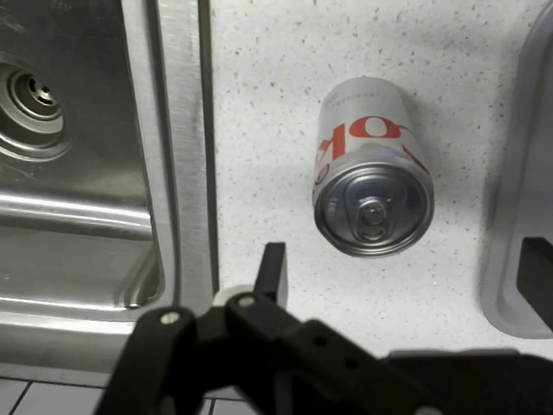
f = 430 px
Operator: Measured side to side, is the can at pixel (372, 182) larger than 42 millimetres? (Y/N)
Robot: Y
